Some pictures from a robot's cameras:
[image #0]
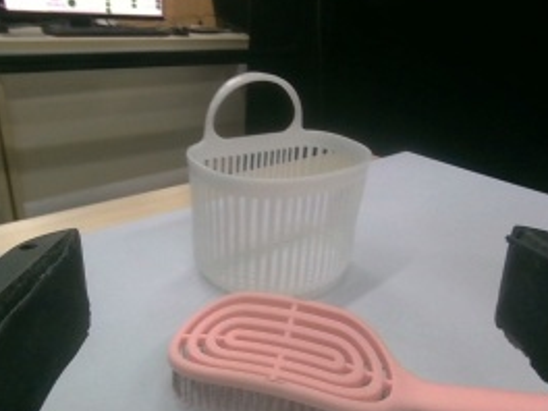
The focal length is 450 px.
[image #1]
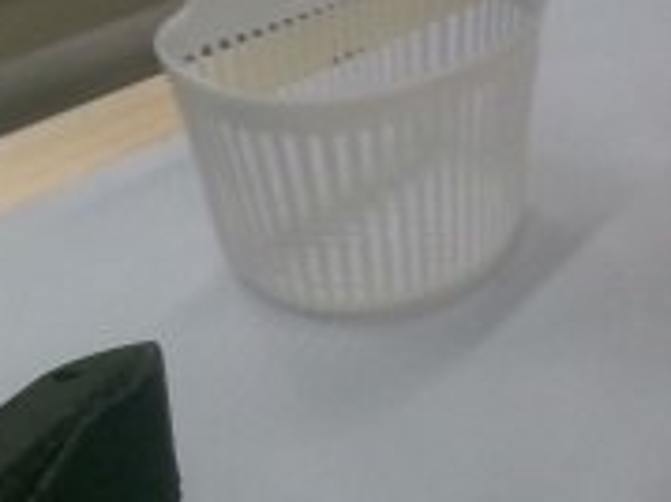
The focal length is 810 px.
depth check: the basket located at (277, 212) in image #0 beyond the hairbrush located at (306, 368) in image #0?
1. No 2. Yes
2
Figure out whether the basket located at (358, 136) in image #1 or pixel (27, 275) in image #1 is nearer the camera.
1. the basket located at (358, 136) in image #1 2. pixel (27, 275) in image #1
1
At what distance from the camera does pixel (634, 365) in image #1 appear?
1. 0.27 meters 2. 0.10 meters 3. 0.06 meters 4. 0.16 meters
1
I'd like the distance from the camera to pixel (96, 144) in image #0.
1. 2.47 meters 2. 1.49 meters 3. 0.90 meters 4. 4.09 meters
2
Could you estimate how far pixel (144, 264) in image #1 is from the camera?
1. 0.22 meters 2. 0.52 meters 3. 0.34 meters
3
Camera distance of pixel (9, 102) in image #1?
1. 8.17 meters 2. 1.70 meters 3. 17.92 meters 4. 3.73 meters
2
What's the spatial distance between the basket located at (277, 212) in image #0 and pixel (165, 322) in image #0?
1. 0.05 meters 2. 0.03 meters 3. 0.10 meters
3
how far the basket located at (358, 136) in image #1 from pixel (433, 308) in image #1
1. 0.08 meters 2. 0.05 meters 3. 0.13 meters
1
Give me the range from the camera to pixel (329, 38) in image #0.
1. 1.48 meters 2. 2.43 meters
1
